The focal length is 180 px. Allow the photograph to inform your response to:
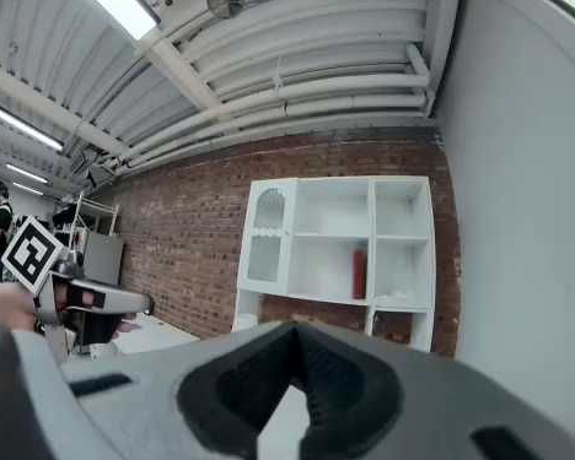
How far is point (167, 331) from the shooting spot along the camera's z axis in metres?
1.327

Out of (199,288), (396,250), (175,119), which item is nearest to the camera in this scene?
(396,250)

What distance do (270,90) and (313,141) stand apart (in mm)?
516

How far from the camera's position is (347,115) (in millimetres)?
1225

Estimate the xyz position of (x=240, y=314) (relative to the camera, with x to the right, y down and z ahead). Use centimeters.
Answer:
(-27.1, 47.5, 98.4)

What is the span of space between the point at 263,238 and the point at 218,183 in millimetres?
965

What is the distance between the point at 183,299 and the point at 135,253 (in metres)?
1.082

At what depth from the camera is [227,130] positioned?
1630 mm

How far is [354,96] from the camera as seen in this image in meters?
1.062

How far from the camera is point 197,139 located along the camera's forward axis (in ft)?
5.378

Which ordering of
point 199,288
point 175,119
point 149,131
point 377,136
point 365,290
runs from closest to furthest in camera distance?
point 365,290, point 377,136, point 199,288, point 175,119, point 149,131

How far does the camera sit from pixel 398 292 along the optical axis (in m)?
0.821

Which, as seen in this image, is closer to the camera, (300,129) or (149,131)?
(300,129)

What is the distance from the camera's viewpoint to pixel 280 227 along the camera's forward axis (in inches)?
38.88

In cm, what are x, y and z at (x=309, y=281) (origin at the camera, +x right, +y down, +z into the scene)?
(13.0, 31.8, 111.0)

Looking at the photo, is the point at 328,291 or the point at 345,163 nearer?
the point at 328,291

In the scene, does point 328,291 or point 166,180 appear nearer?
point 328,291

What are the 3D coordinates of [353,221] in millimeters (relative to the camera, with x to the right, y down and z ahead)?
(401, -54, 1089)

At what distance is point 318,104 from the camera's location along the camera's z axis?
114.6cm

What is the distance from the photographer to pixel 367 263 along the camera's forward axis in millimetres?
830

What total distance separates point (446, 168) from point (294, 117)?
1237 millimetres

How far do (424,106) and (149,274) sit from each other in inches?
114.15

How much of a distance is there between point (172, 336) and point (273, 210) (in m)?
1.310
